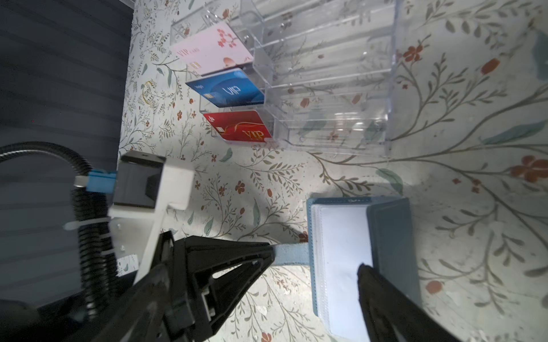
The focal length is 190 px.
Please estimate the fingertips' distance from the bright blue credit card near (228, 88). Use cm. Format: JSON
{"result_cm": 17.1}
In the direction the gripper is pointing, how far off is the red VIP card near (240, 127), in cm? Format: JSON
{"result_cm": 15.9}
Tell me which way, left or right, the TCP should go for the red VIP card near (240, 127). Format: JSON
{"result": "left"}
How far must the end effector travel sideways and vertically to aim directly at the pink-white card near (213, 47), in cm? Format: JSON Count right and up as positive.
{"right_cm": -4.4, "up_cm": 10.0}
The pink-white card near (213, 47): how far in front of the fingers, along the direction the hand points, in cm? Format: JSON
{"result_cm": 14.5}
